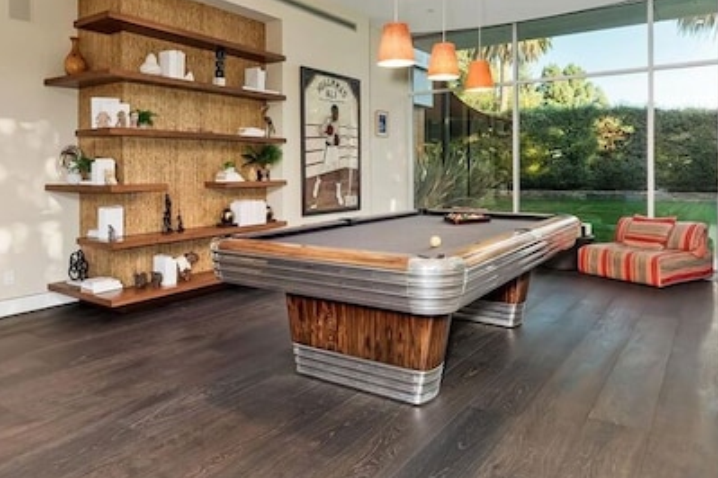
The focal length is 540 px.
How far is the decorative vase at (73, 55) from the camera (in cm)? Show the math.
Edges: (69, 36), (80, 73)
Actual span ≈ 34.2 cm
Apparent span = sqrt((80 - 69)^2 + (73 - 36)^2) = 39 px
Depth = focal length * actual span / apparent span = 540 * 34.2 / 39 = 473.5 cm
